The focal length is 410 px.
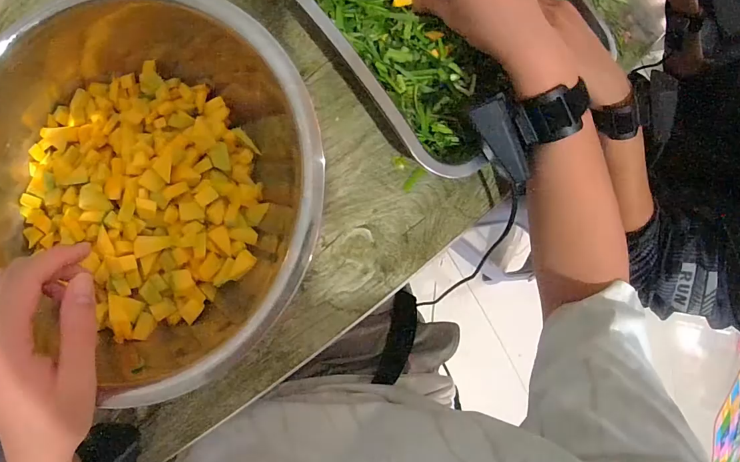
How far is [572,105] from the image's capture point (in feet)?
0.878

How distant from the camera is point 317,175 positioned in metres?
0.232

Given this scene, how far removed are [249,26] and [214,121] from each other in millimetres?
98

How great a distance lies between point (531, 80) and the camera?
27.5cm

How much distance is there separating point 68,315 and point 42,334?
0.019m

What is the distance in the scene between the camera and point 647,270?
395 millimetres

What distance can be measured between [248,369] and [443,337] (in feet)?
0.723

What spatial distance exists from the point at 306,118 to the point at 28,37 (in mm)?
309

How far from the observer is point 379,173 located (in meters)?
0.358

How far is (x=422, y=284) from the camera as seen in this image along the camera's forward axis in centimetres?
119.6

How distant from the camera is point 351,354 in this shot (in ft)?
1.383

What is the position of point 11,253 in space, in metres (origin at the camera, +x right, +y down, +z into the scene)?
(-0.294, 0.012, 0.245)

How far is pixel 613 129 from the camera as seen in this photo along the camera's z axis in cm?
32.8

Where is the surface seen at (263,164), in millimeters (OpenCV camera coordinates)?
(-82, -53, 314)

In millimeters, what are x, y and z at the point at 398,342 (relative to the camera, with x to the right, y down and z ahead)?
(33, 117, 427)

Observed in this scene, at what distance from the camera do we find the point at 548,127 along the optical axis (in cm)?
28.3

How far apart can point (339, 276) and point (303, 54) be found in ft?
0.657
